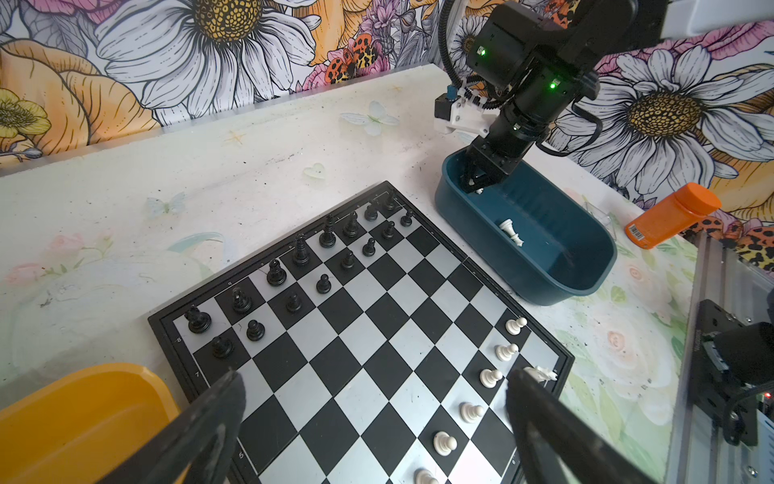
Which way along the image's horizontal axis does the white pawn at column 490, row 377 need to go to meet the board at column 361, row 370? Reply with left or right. Left.
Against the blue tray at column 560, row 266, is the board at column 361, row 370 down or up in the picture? Down.
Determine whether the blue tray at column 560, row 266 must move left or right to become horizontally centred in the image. Left.
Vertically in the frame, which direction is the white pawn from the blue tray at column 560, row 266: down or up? Down.
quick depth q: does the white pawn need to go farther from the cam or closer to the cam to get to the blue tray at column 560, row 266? Farther.
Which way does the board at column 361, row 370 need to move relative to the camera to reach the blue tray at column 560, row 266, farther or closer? Farther.
